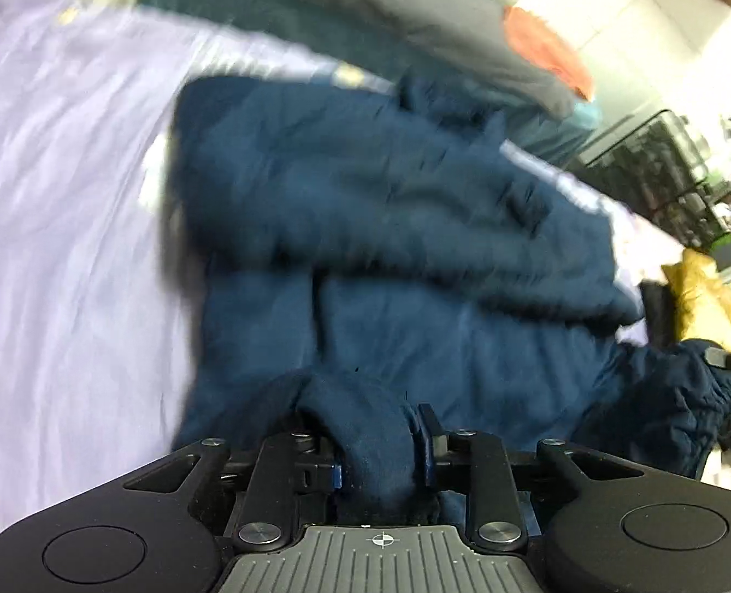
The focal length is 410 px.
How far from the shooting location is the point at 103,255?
0.243 meters

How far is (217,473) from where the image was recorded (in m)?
0.082

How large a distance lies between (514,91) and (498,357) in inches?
29.51

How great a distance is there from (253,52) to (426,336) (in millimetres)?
383

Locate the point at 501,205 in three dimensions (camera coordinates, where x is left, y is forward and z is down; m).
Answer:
(-0.141, 0.405, -0.096)

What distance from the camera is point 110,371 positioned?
0.216 meters

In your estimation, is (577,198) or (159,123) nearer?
(159,123)

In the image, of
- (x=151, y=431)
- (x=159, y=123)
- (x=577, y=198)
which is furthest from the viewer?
(x=577, y=198)

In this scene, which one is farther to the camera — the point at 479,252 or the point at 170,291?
the point at 479,252

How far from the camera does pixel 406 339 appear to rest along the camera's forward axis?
30.3cm

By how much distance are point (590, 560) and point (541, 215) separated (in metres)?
0.456

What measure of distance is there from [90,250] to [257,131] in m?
0.154

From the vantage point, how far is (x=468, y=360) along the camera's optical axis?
327 millimetres

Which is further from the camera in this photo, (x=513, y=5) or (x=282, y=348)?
(x=513, y=5)

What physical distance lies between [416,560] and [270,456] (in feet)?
0.149

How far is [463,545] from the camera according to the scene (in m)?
0.057

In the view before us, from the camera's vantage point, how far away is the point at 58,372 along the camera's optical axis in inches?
7.80

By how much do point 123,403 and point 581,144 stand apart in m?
1.239

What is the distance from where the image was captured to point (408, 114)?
414mm

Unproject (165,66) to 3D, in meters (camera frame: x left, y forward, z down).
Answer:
(0.206, 0.337, -0.240)

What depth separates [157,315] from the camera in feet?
0.809

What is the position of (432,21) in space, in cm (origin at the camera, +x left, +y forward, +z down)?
(-14.2, 75.2, -61.4)

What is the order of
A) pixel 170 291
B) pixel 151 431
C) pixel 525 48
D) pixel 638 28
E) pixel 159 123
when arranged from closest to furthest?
pixel 151 431
pixel 170 291
pixel 159 123
pixel 525 48
pixel 638 28
